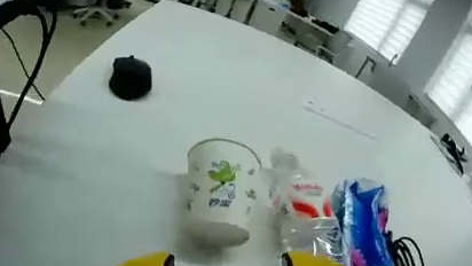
Q: Tell me the width of the white paper cup at pixel (223,172) in the real world.
A: 2.3 inches
Q: Tell me how far into the scene the black mouse at pixel (130,84) sits, measured from the camera.
A: 12.1 inches
Q: The white paper cup at pixel (223,172) — real length?
A: 3.6 inches
Q: What is the true 3D distance from the black mouse at pixel (130,84) to the white paper cup at pixel (223,172)?
A: 8.0 inches
